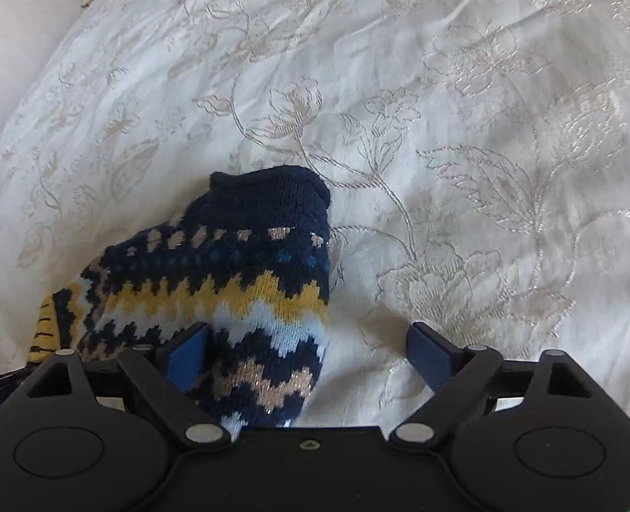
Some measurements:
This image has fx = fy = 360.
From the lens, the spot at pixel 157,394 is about 0.07 m away.
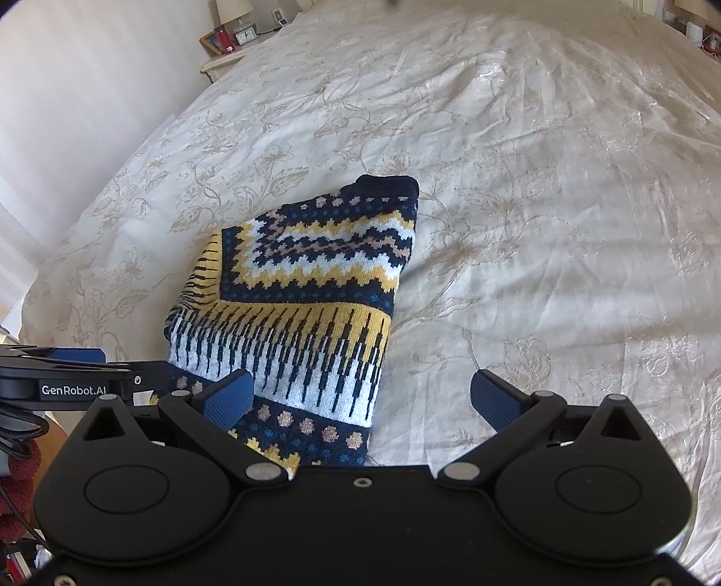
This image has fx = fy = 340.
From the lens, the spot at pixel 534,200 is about 0.27 m away.
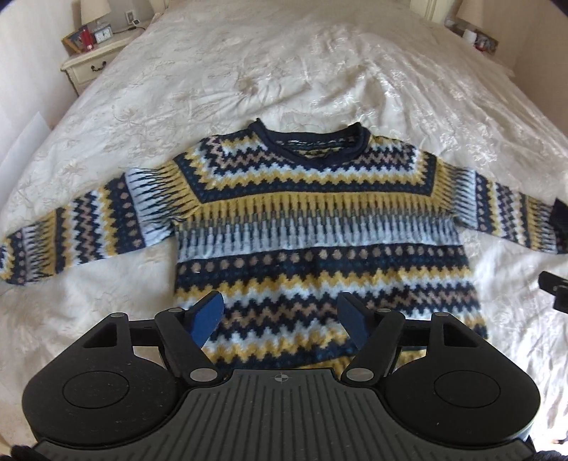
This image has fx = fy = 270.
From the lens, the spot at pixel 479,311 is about 0.27 m away.
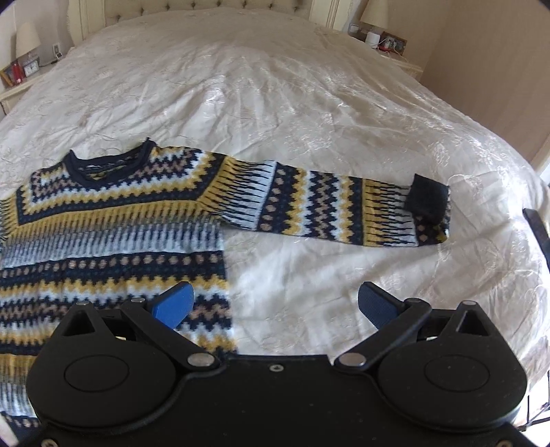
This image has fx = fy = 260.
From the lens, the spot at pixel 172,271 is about 0.28 m away.
